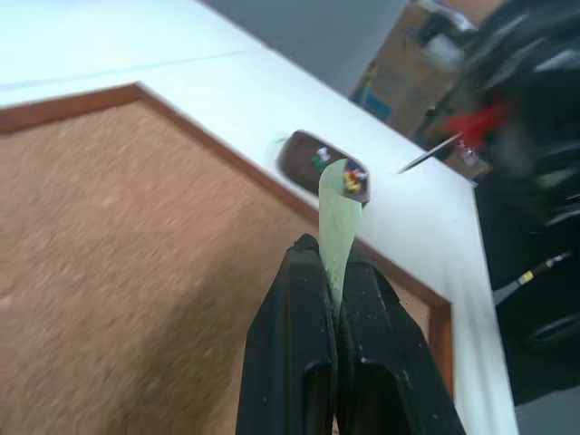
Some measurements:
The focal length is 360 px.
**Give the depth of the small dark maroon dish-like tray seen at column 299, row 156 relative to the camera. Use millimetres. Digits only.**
337

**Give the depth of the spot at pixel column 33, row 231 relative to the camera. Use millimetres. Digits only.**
154

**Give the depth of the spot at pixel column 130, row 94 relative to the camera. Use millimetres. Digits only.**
267

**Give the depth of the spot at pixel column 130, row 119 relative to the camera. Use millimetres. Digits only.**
249

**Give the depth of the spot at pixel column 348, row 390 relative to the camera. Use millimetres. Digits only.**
60

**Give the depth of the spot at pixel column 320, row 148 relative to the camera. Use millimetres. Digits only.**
367

